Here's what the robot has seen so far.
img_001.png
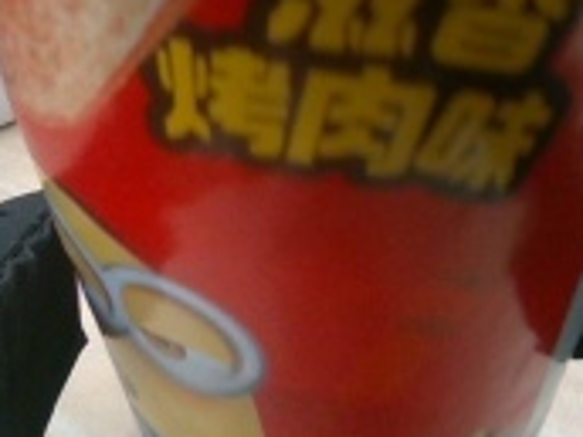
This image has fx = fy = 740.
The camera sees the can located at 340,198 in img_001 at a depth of 4.9 cm.
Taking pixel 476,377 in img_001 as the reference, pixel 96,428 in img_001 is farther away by 7.4 cm.
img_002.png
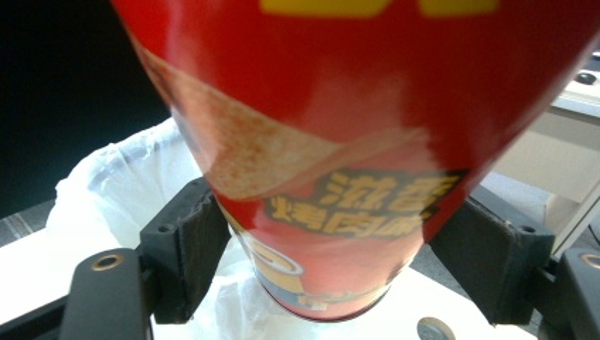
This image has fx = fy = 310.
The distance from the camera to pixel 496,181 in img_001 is 5.0 cm.
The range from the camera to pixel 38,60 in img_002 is 92.3 cm.
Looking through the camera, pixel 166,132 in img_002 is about 29.0 cm away.
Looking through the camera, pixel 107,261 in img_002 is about 6.2 cm away.
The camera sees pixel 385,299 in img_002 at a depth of 43.0 cm.
